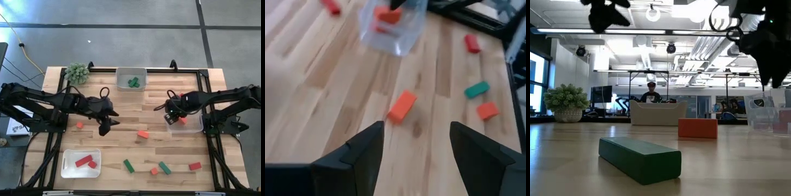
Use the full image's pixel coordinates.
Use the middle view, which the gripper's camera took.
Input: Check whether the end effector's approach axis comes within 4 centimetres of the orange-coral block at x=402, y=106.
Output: no
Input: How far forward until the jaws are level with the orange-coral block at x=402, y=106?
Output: approximately 0.213 metres
